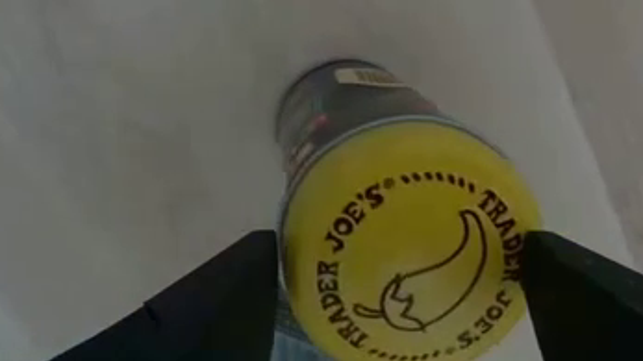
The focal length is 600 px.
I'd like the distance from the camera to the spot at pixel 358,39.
19.7 cm.
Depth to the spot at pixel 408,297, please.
10.7 cm.
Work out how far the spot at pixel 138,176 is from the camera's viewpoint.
20.8 cm.
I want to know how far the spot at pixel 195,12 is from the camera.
19.1 cm.
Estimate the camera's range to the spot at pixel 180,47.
19.5 cm.
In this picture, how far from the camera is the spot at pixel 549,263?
9.6 cm.
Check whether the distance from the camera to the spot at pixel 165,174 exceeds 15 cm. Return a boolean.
True
